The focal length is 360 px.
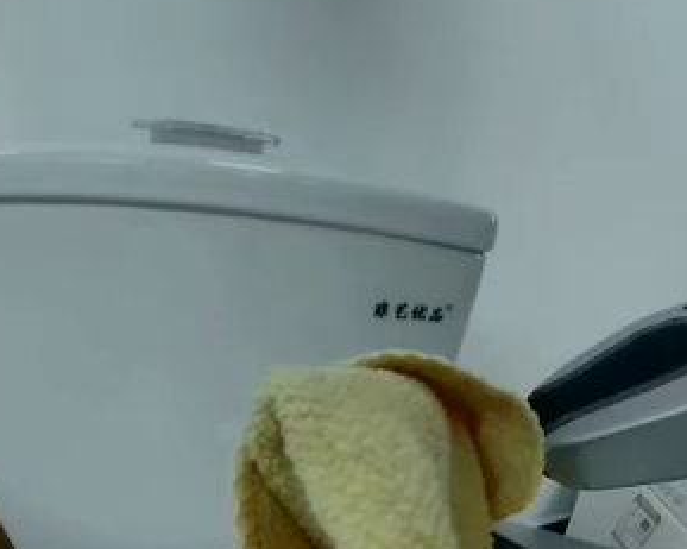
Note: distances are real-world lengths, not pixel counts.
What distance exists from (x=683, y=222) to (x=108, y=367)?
0.802 meters

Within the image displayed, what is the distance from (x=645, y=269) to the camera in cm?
48.4

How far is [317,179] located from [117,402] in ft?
0.545

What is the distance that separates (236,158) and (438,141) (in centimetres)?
28.3

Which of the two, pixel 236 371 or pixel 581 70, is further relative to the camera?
pixel 581 70

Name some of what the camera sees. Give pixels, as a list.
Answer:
- cloth (386, 545)

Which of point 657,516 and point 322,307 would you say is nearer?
point 322,307

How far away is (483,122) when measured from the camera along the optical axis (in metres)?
0.391

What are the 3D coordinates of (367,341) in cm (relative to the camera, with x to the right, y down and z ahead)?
(1.3, 3.7, 20.1)

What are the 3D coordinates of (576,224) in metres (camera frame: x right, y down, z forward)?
(0.321, -0.082, 0.442)

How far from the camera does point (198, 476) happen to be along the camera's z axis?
209mm

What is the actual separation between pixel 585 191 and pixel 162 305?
51.1 cm

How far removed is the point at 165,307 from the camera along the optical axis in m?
0.182

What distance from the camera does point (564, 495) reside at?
607 mm

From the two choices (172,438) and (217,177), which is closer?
(217,177)

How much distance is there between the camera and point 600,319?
492mm

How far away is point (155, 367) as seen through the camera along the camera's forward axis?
18.8 centimetres

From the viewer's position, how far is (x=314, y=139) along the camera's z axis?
1.221ft
